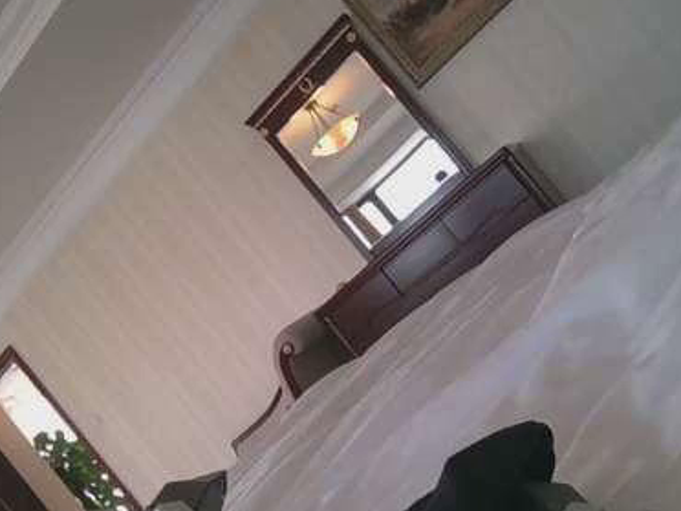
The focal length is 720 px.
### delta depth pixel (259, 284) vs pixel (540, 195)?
Pixel (259, 284) is farther by 104 cm.

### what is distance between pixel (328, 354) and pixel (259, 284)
It's about 74 cm.

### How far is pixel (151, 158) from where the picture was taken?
412 cm, roughly.

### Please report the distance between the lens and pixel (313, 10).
Approximately 368 cm.

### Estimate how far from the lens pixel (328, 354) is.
Estimated at 348 cm.

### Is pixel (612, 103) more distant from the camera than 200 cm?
Yes

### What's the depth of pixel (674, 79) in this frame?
Depth: 320 cm.

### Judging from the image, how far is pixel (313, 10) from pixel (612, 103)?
Close to 150 cm.

